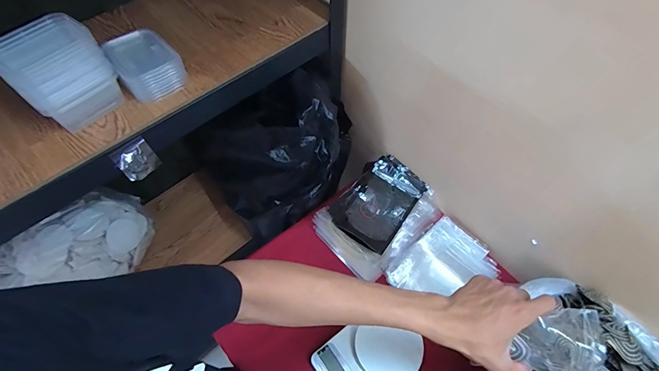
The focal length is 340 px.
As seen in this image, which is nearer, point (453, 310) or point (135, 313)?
point (135, 313)

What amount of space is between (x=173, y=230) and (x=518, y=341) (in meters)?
0.862

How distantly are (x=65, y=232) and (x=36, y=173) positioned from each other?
0.319 metres

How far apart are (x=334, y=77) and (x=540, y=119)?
1.276ft

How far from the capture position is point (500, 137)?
0.646m

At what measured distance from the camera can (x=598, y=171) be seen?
0.553 meters

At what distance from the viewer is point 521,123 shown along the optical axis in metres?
0.619

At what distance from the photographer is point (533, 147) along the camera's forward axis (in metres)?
0.614

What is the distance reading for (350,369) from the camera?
577 millimetres

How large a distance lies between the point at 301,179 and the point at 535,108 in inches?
17.42

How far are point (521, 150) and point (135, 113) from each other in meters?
0.661

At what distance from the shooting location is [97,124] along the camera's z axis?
1.610ft

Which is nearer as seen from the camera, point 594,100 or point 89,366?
point 89,366

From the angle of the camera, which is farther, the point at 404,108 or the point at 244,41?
the point at 404,108

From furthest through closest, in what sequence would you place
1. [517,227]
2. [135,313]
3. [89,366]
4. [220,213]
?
[220,213] > [517,227] > [135,313] > [89,366]

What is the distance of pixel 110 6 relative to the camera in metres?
0.604

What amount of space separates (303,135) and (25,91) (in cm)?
36.7

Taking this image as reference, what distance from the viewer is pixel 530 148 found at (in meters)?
0.618

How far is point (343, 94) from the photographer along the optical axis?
75.4cm

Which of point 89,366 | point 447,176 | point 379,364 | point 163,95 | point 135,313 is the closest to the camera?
point 89,366

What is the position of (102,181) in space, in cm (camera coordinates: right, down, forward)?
(-33.0, -0.6, 49.2)

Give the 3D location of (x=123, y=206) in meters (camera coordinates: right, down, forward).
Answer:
(-0.482, 0.050, 0.791)

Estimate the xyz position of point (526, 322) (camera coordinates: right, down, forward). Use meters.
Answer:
(0.230, 0.159, 0.394)
